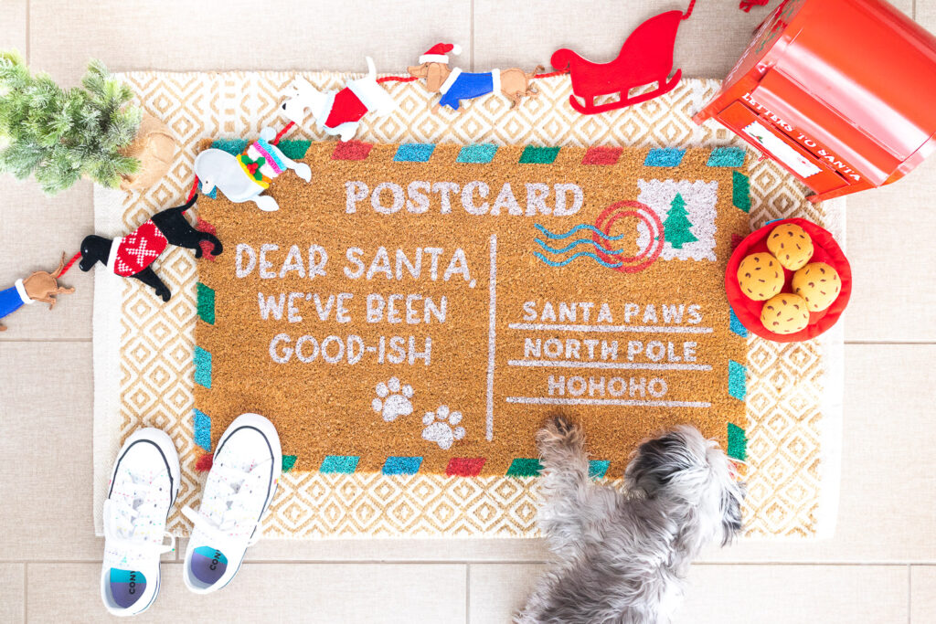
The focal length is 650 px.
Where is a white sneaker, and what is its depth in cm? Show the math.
Position in the image: (233, 502)
Edges: (199, 593), (263, 417)
Size in the image = sqrt((263 - 199)^2 + (593 - 417)^2) = 187 px
Physical size: about 25.4 cm
Distance = focal length * physical size / size in the image = 650 * 25.4 / 187 = 88.3 cm
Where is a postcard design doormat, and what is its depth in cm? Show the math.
Position in the image: (475, 303)
Edges: (198, 329), (718, 280)
Size in the image = sqrt((718 - 198)^2 + (329 - 280)^2) = 522 px
Physical size: about 72.9 cm
Distance = focal length * physical size / size in the image = 650 * 72.9 / 522 = 90.8 cm
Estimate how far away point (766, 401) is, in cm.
91.9
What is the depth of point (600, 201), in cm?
90.9
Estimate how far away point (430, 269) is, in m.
0.908
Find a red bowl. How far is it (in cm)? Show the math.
Position in the image: (818, 256)
Edges: (728, 298), (850, 266)
Size in the image = sqrt((850 - 728)^2 + (298 - 266)^2) = 126 px
Physical size: about 16.5 cm
Distance = focal length * physical size / size in the image = 650 * 16.5 / 126 = 85.1 cm
